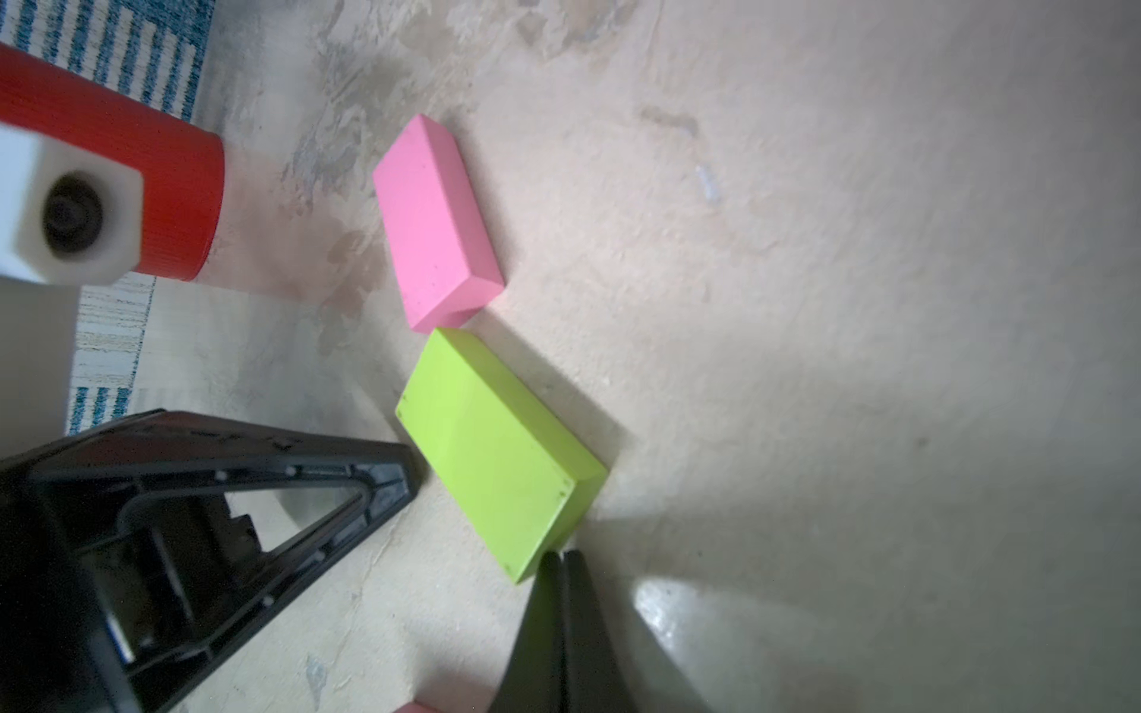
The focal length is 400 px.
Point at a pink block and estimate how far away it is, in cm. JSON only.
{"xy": [449, 278], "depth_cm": 11.2}
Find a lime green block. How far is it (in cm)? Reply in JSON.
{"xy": [520, 476], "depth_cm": 9.2}
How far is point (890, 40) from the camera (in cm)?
7.4
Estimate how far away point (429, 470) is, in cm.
13.2
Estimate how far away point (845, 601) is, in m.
0.07
